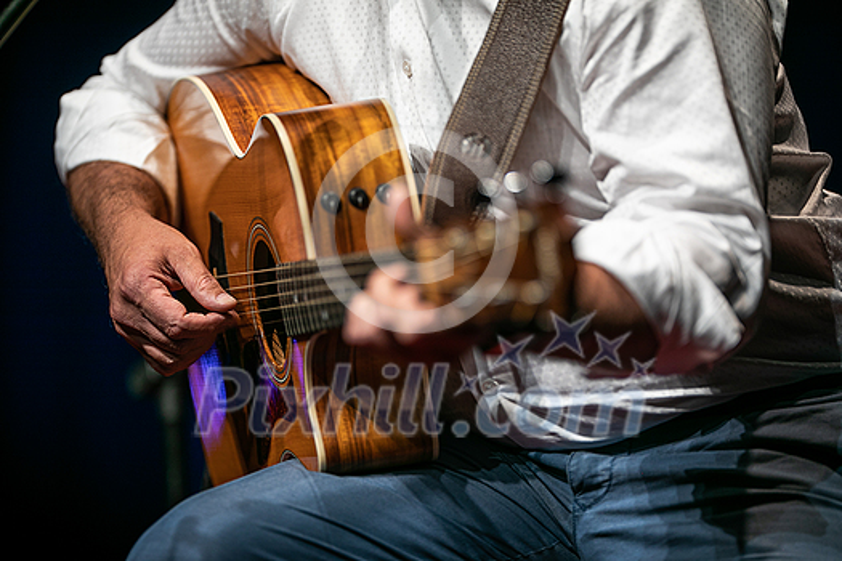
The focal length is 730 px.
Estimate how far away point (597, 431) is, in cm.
62.6
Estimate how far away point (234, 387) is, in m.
0.768
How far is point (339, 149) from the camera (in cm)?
55.3
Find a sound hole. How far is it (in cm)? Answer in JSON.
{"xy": [268, 303], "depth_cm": 63.1}
